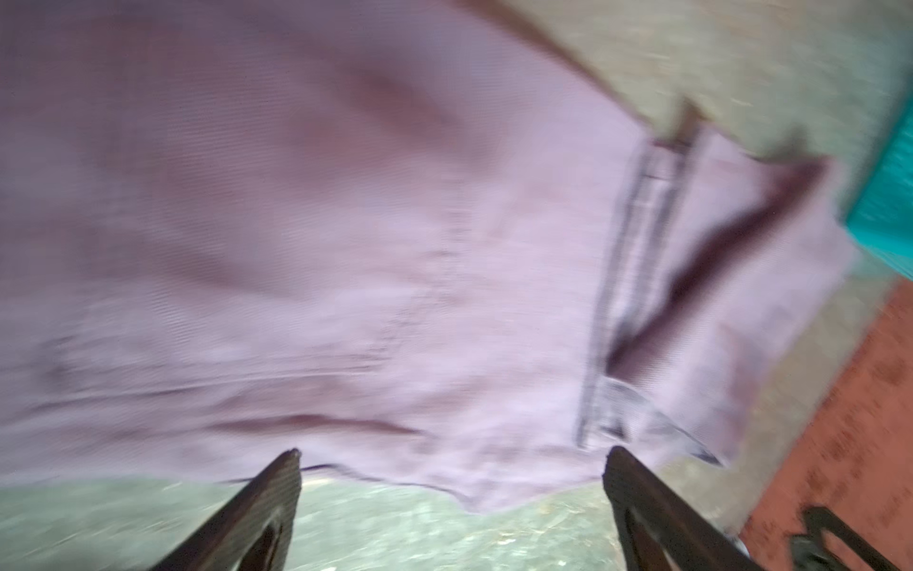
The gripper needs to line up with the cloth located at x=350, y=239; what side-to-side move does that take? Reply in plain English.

4.5 cm to the left.

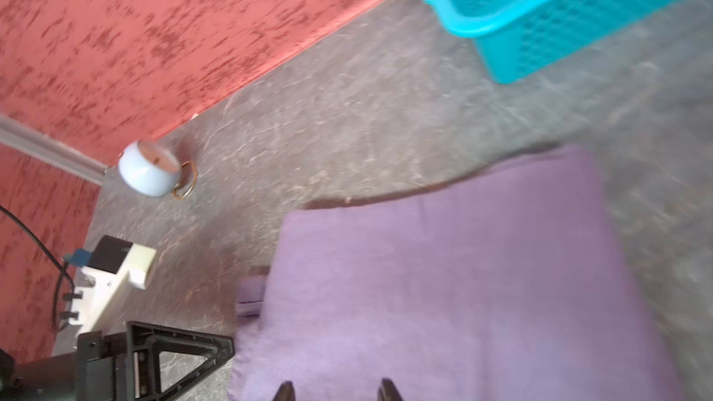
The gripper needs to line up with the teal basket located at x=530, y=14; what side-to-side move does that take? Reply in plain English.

13.4 cm to the right.

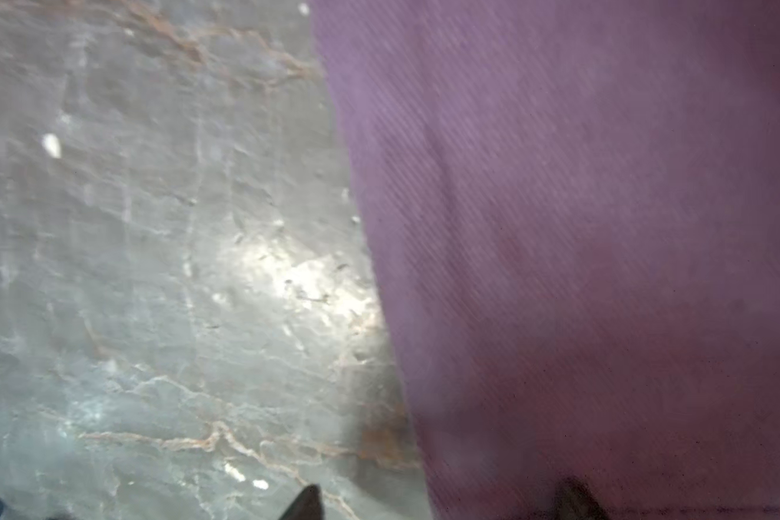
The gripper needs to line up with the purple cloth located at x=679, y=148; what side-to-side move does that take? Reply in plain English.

4.6 cm to the right.

